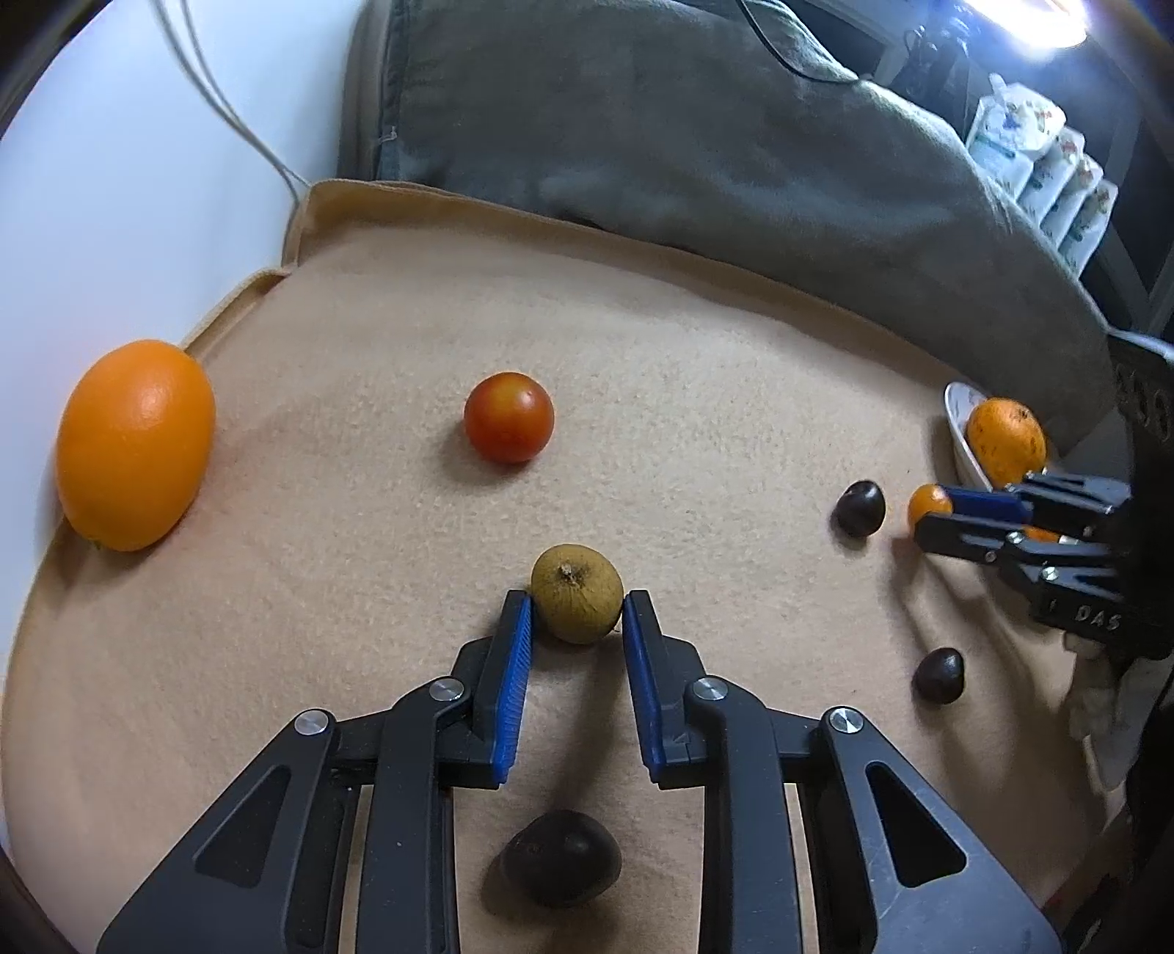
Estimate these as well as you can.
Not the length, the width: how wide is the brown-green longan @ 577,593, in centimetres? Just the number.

2.5

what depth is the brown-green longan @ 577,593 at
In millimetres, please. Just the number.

112

